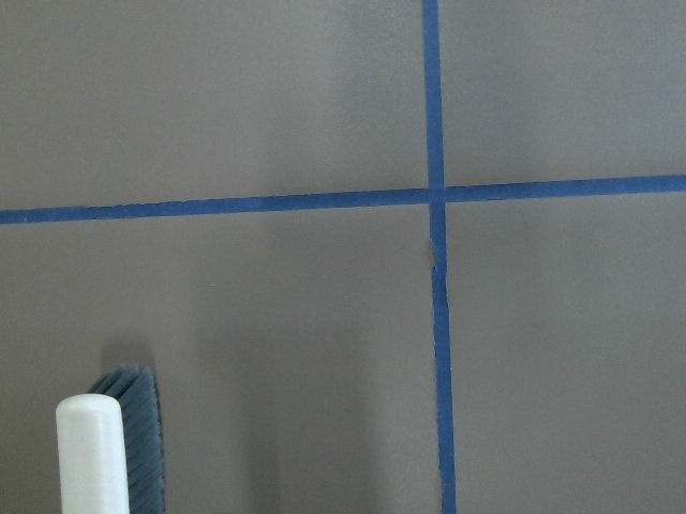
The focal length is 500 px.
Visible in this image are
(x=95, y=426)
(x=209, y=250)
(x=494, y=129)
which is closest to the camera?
(x=95, y=426)

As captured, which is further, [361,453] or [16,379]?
[16,379]

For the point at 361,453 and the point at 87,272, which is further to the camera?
the point at 87,272

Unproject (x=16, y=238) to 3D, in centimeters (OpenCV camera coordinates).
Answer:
(-23.4, -1.2, 35.2)

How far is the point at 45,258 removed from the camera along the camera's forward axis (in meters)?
0.350

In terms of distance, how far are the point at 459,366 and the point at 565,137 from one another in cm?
16.0

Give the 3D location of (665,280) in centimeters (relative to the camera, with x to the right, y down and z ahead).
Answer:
(19.8, 1.5, 30.6)

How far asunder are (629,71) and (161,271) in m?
0.330

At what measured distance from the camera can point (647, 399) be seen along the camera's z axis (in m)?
0.307

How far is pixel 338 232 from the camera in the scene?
32.7 cm

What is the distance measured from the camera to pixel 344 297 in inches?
12.87

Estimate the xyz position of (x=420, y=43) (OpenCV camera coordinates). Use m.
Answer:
(0.050, -0.138, 0.322)

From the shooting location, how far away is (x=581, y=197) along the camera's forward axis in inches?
12.23

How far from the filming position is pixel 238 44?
13.18 inches

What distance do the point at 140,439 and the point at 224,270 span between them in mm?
128

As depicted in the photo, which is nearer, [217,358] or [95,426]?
[95,426]

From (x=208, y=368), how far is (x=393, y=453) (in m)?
0.136

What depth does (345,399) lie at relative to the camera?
0.327 metres

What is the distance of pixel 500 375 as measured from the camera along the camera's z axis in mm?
316

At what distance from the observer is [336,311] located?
12.90 inches

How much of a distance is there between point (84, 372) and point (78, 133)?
168mm

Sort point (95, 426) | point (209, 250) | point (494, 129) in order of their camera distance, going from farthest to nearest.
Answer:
point (209, 250)
point (494, 129)
point (95, 426)

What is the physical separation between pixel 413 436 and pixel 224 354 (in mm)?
136
